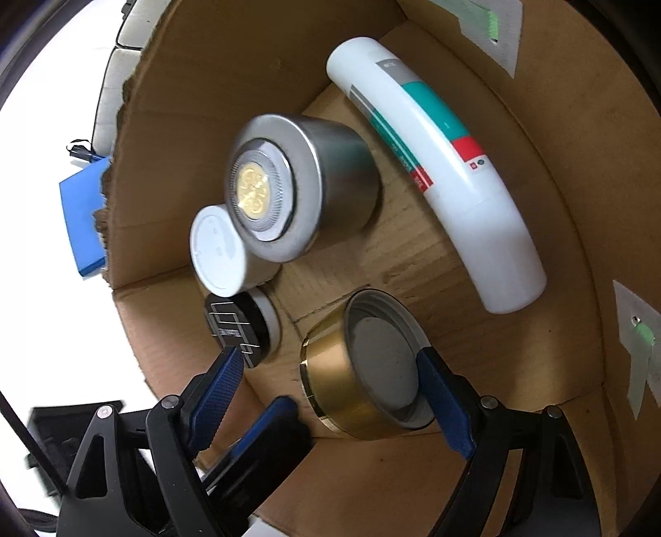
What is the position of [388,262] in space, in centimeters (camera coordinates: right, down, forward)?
(3.2, -0.9, 13.2)

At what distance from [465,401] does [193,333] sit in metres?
0.262

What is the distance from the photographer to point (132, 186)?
11.2 cm

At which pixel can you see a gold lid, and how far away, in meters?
(351, 380), 0.079 meters

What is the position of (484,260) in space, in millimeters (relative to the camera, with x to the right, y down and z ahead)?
(57, -7, 79)

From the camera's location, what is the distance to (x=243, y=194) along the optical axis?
0.328 feet

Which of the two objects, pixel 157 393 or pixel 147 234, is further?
pixel 157 393

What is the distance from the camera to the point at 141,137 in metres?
0.087

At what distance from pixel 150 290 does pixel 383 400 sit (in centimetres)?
25.9

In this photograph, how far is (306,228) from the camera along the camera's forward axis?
92mm

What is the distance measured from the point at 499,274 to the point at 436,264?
0.041 m

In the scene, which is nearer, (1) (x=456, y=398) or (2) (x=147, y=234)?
(1) (x=456, y=398)

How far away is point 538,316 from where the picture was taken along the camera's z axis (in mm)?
91

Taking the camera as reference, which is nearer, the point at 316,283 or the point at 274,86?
the point at 274,86

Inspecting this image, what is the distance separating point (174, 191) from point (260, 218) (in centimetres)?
9.5

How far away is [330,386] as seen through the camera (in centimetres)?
8.4

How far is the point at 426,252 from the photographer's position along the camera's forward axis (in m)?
0.118

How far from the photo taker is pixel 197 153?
0.409 ft

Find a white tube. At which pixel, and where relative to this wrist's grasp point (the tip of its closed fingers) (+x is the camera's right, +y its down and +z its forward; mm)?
(446, 165), offset (39, -76, -56)
